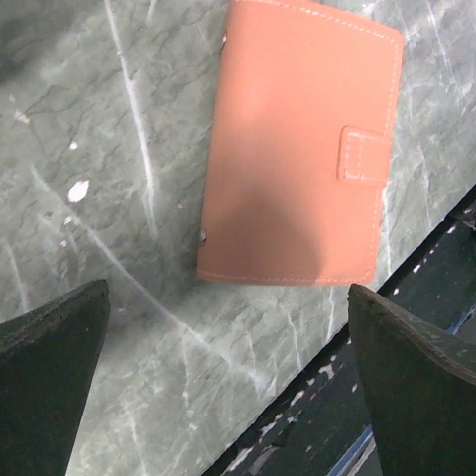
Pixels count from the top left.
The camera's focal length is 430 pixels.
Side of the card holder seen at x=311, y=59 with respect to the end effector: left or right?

right

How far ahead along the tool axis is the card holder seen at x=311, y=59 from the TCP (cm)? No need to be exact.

7

